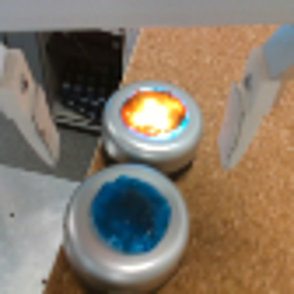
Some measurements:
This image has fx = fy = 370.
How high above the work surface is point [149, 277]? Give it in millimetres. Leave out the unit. 33
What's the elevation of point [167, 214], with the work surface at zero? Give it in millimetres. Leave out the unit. 43
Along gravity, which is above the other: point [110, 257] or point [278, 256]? point [110, 257]
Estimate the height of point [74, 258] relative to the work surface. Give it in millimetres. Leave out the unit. 31
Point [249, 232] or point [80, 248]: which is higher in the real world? point [80, 248]
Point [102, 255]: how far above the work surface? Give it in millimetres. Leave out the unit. 38
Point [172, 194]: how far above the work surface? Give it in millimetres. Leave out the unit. 39
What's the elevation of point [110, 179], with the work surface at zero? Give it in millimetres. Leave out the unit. 39
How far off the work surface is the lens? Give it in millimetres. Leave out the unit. 219
